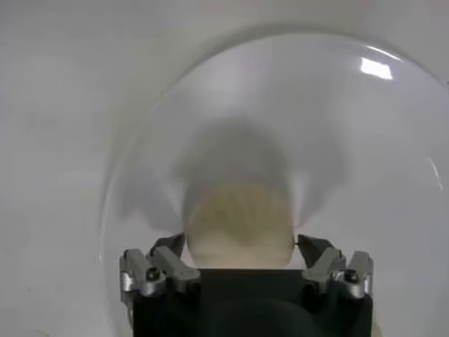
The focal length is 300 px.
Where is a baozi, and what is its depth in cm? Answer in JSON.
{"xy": [238, 214], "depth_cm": 24.8}
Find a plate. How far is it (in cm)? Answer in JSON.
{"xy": [344, 138], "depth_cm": 24.4}
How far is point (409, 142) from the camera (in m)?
0.24
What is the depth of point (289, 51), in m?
0.23
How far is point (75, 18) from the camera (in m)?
0.24
